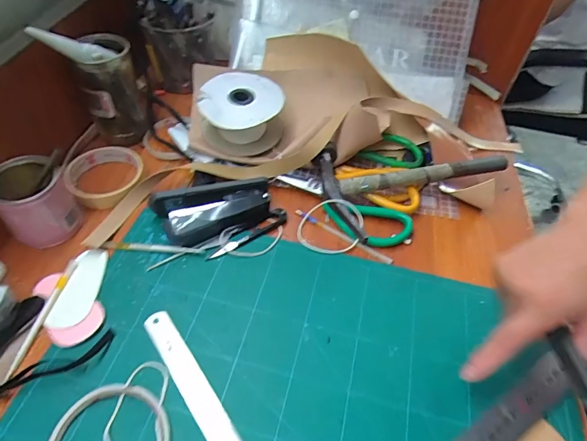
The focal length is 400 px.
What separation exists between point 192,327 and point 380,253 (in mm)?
208

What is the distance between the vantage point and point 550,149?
1.637 meters

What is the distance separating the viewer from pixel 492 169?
1.571ft

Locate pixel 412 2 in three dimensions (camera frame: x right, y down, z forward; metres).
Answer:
(0.161, -0.295, 0.538)

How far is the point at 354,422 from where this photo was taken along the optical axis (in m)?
0.322

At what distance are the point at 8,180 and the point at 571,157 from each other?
1.950 meters

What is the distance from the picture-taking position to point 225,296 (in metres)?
0.389

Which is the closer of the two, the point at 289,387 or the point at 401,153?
the point at 289,387

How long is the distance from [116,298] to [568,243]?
0.410 m

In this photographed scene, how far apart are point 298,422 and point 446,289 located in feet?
0.647

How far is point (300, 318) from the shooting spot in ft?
1.239

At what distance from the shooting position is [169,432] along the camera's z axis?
1.000 ft

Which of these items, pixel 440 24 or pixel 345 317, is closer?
pixel 345 317

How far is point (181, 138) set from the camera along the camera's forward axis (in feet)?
1.754

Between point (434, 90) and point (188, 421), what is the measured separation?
495 mm

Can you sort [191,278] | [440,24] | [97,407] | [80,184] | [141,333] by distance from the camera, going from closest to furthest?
[97,407] < [141,333] < [191,278] < [80,184] < [440,24]

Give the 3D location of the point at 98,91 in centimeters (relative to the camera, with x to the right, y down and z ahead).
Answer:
(-23.0, -15.1, 46.7)

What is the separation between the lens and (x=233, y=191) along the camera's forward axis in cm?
43.9

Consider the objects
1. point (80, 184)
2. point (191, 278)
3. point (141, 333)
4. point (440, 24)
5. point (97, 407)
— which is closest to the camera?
point (97, 407)

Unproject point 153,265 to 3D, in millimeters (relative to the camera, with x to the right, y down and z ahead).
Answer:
(-143, 46, 403)

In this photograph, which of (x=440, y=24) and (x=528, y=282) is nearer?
(x=528, y=282)

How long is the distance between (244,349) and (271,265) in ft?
0.298

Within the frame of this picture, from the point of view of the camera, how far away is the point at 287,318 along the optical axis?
1.239 feet
